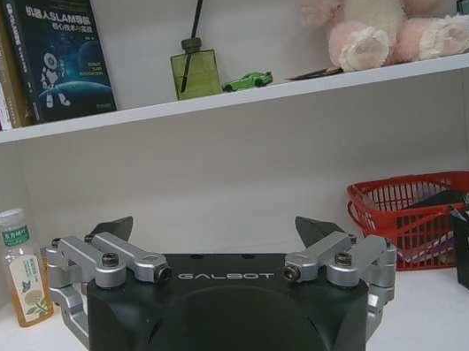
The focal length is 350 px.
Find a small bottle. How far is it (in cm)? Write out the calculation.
Position in the image: (23, 264)
Endpoints: (10, 209), (37, 323)
Size in pixels = √((37 − 10)² + (323 − 209)²) = 117 px
Actual size ≈ 20.9 cm
Distance = focal length × actual size / size in pixels = 350 × 20.9 / 117 = 62.5 cm
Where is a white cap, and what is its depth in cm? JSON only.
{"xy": [11, 217], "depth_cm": 60.0}
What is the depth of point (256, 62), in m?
0.720
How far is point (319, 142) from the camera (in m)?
0.730
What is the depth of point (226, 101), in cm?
49.6
